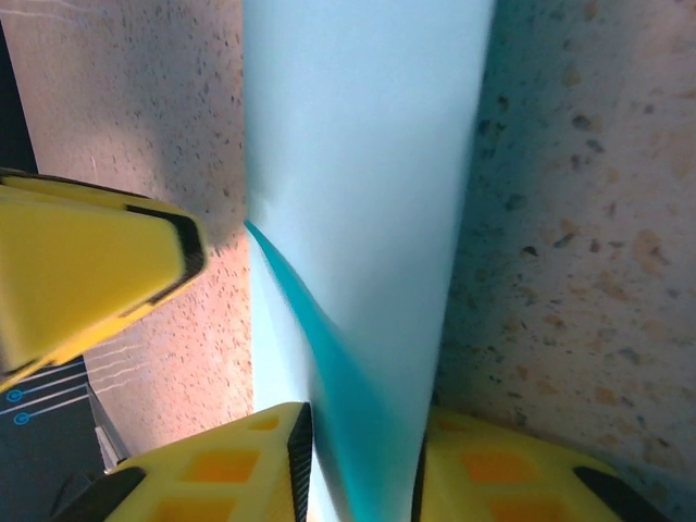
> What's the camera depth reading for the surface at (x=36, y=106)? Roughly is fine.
Somewhere near 44 centimetres.
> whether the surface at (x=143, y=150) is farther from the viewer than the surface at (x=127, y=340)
No
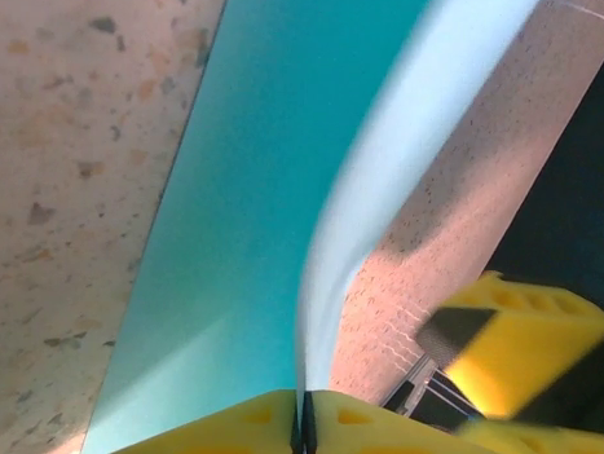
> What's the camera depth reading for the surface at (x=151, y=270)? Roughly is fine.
Somewhere near 8 centimetres.
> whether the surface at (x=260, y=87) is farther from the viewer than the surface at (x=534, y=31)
No
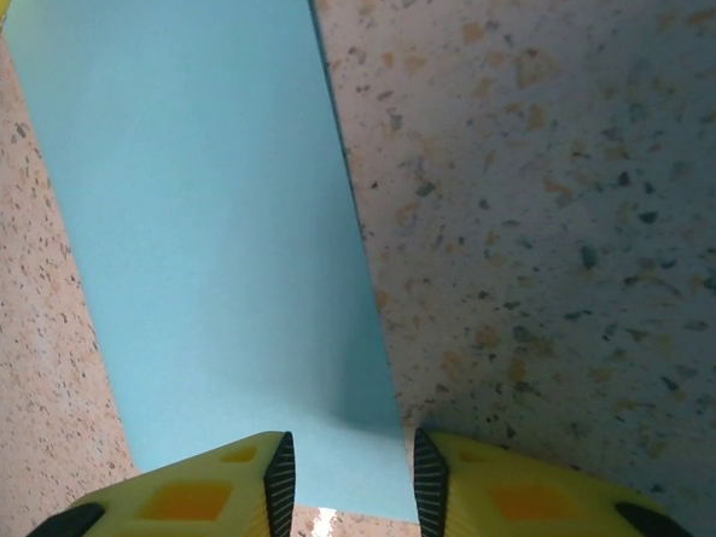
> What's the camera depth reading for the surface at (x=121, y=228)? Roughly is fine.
Somewhere near 12 centimetres.
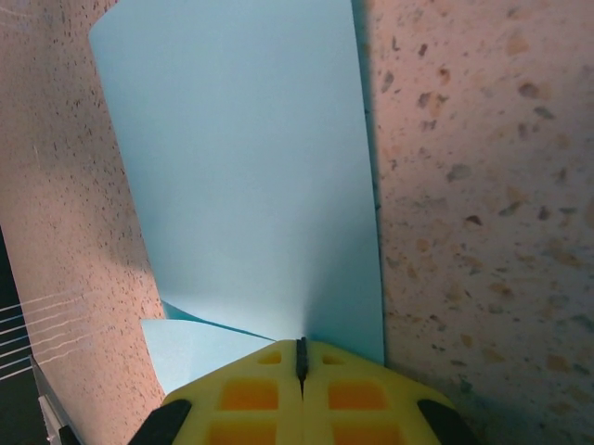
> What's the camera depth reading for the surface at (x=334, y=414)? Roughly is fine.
Somewhere near 6 centimetres.
